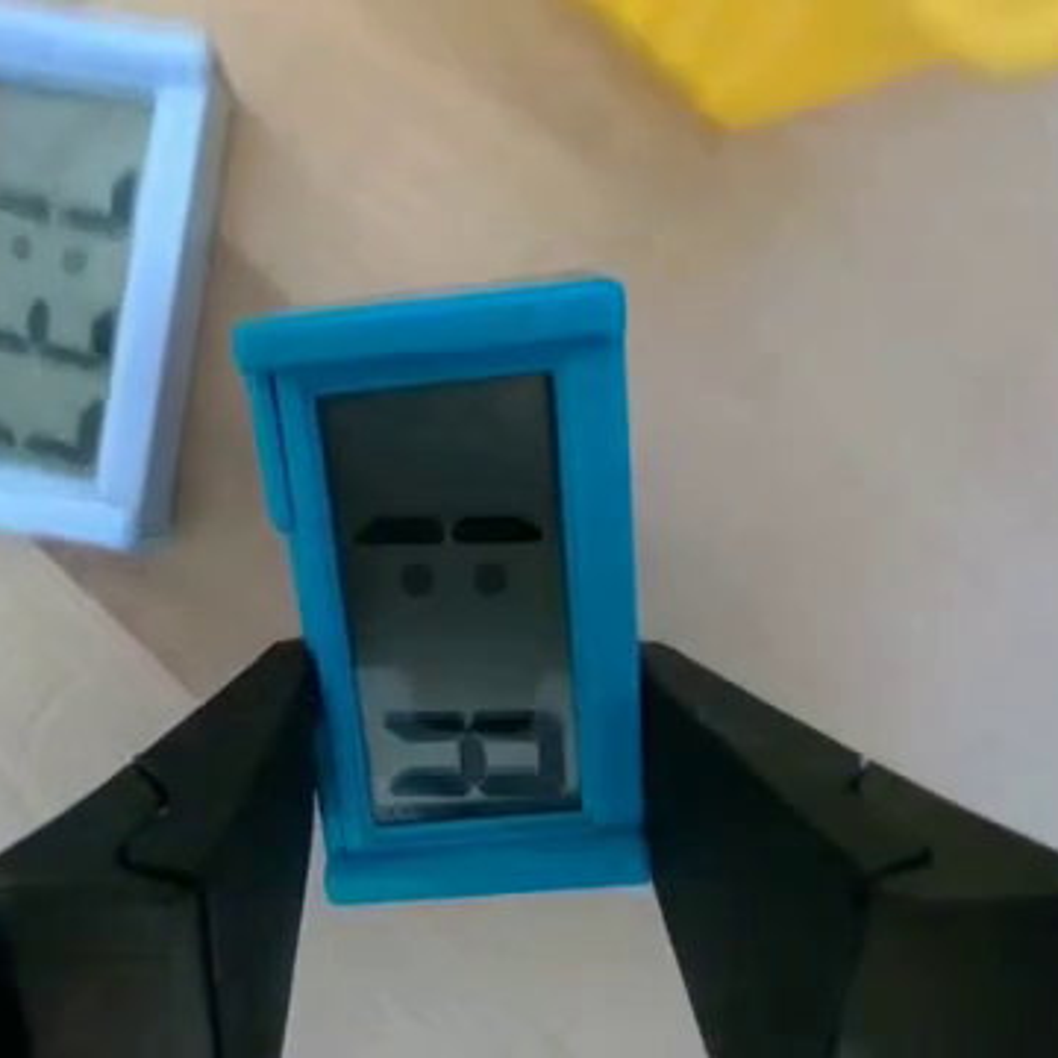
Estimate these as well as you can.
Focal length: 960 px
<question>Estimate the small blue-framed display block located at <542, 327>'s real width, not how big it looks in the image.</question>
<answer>Approximately 3.2 cm</answer>
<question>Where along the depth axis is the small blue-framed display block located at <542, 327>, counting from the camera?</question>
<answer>Approximately 8.2 cm</answer>
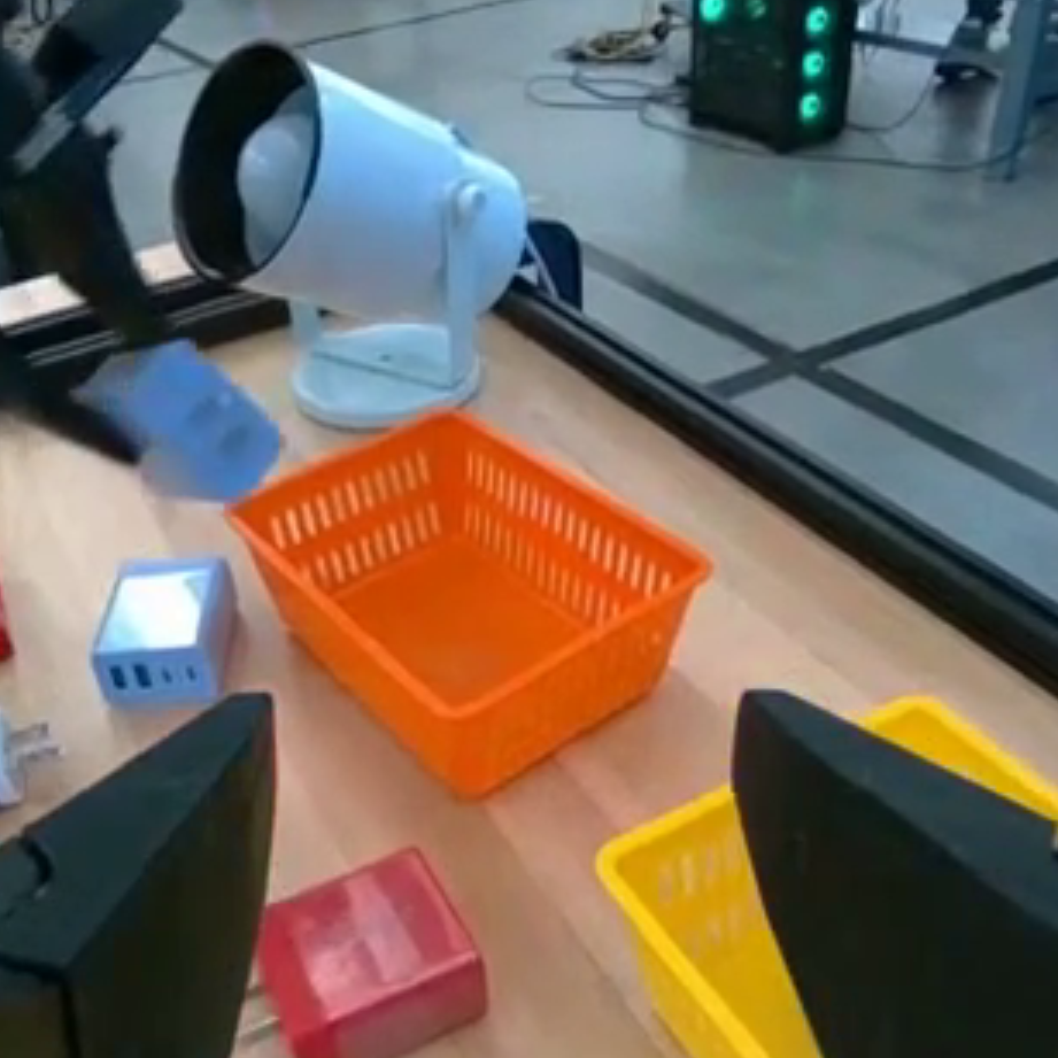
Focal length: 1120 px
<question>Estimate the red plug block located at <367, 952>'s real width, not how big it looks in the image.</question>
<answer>Approximately 5.4 cm</answer>
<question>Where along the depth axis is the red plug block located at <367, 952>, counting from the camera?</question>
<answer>Approximately 30.2 cm</answer>
